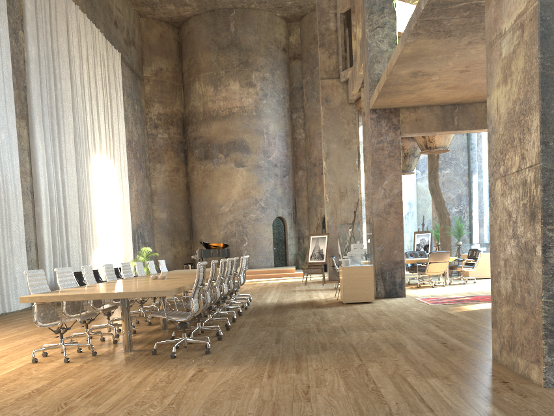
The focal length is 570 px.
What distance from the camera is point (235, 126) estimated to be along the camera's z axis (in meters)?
25.7

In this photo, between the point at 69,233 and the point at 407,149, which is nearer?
the point at 69,233

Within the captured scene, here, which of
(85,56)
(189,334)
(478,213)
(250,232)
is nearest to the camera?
(189,334)

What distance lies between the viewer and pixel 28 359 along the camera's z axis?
6346 millimetres

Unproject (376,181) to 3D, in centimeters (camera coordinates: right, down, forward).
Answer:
(203, -53, 1193)

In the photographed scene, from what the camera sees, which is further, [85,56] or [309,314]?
[85,56]

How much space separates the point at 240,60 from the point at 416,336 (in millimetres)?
21042

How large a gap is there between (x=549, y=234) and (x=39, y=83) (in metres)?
13.6

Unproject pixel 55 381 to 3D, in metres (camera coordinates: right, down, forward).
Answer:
(-2.05, 1.59, 5.08)

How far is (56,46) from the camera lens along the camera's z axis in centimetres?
1628

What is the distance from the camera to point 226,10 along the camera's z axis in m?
26.1

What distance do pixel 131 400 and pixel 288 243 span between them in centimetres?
2210

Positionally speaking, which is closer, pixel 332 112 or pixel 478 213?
pixel 332 112

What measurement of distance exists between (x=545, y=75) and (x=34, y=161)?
1267cm

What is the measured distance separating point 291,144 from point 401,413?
2410cm

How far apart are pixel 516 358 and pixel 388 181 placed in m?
7.52

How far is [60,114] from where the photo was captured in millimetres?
15995

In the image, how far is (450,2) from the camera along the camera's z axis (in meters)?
7.05

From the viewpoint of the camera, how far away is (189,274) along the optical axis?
9.96 m

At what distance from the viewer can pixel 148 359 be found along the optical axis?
19.8ft

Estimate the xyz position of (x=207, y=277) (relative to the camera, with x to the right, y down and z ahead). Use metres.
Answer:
(-1.01, 1.01, 8.24)

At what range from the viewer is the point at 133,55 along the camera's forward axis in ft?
81.6

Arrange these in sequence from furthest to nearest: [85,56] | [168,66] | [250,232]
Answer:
1. [168,66]
2. [250,232]
3. [85,56]
